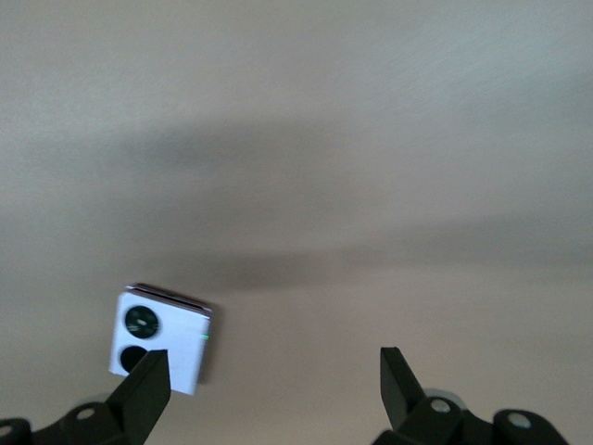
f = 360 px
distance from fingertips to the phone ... 6.6 inches
